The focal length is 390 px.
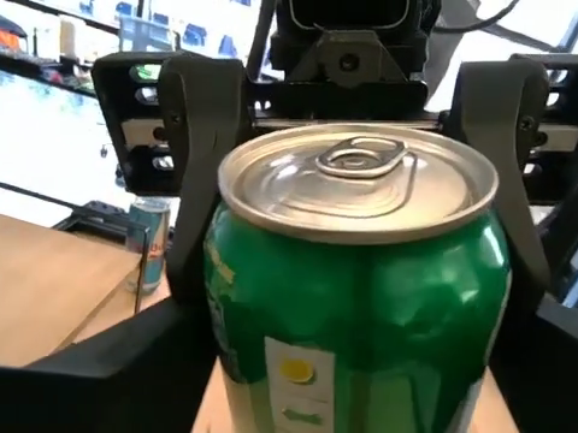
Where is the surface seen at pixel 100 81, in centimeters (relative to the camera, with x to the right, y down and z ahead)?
(-6.4, -4.6, 13.6)

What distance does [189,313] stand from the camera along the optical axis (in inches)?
3.23

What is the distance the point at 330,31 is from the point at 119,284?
29.5cm

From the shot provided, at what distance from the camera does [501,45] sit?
3011 mm

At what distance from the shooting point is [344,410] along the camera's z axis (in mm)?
72

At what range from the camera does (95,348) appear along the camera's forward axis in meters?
0.065

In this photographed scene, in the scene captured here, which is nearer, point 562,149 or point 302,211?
point 302,211

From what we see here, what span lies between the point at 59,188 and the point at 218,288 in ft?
9.102

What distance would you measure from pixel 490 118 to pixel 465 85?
0.012 m

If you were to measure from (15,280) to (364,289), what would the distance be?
34.8cm

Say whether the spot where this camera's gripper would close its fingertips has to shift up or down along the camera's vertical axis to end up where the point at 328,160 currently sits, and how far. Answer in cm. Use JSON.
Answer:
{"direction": "up", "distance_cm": 3.2}

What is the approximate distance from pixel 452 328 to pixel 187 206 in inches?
2.67

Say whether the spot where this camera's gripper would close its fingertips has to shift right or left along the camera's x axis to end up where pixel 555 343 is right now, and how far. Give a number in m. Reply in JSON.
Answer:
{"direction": "right", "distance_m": 0.034}

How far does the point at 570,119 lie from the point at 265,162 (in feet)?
0.366

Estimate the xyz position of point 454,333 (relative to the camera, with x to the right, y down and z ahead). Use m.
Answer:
(0.029, 0.020, 0.065)

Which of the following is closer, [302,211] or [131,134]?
[302,211]

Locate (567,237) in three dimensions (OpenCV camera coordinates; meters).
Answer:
(0.408, 0.031, 0.542)

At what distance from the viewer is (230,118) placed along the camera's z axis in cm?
12.5

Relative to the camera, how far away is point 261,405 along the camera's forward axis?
0.080 m

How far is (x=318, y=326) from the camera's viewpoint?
6.6 cm

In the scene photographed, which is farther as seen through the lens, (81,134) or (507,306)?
(81,134)

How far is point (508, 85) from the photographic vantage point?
0.357 ft

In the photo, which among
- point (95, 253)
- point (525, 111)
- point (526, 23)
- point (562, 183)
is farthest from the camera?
point (526, 23)

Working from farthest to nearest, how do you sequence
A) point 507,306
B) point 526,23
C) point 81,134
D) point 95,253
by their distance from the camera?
point 81,134
point 526,23
point 95,253
point 507,306

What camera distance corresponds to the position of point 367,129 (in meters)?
0.098

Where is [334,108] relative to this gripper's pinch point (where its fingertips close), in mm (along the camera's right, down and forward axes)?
(1, -62, 42)

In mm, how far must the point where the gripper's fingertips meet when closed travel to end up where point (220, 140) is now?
59
